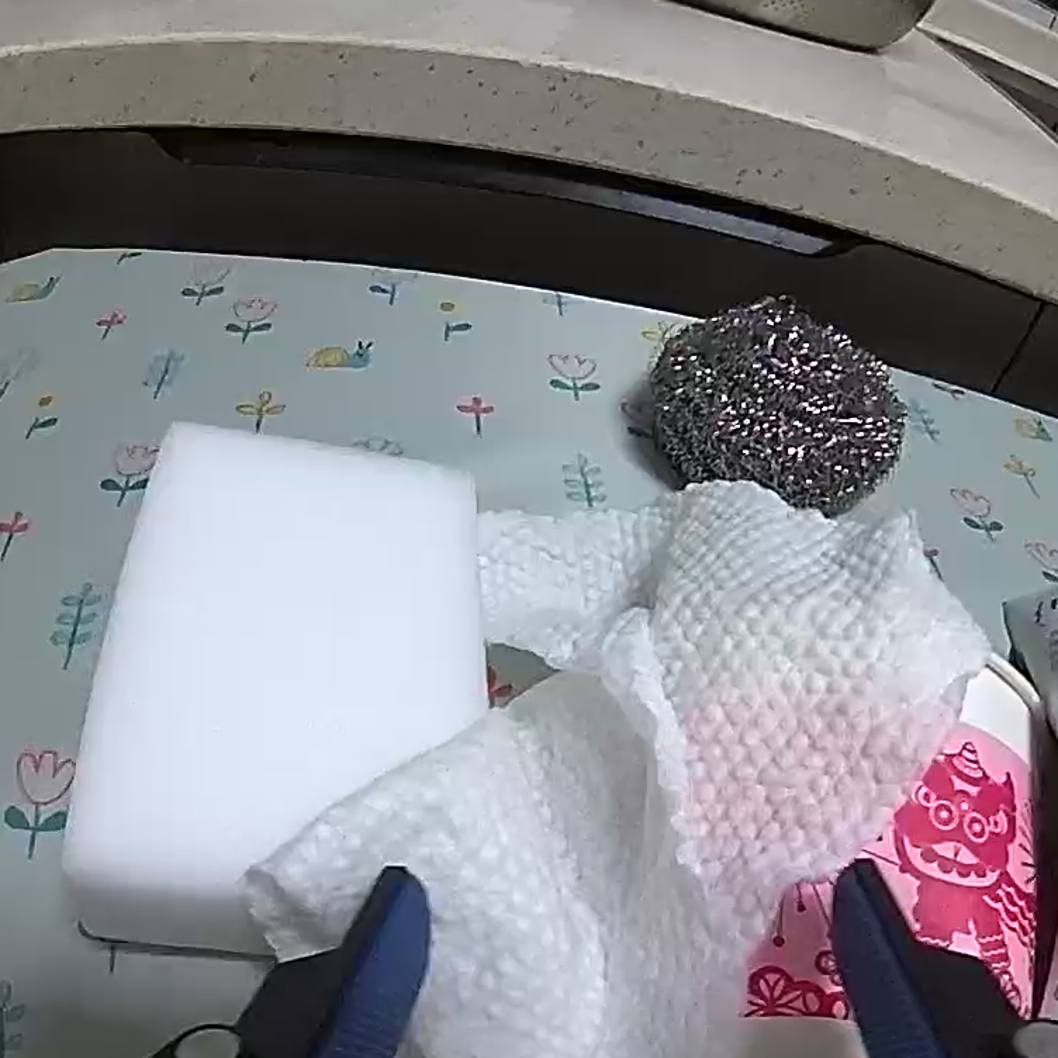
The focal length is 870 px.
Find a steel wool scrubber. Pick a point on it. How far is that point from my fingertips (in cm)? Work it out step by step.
Where the fingertips would meet: pixel (625, 876), depth ≈ 13.1 cm
Steel wool scrubber: pixel (778, 405), depth ≈ 21.7 cm
Forward = object depth - fingertip depth = 21.7 - 13.1 = 8.6 cm
Right of the fingertips ≈ 4.0 cm
Down from the fingertips ≈ -9.8 cm
Distance = √(forward² + right² + down²) = √(8.6² + 4.0² + (-9.8)²) = 13.6 cm
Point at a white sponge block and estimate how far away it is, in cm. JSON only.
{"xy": [272, 695], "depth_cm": 13.7}
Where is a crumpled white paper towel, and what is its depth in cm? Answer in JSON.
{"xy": [623, 805], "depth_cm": 12.9}
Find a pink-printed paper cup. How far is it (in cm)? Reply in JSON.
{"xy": [920, 863], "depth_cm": 12.8}
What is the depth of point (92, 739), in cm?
12.4
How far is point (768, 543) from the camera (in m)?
0.166
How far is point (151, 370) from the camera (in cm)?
22.6
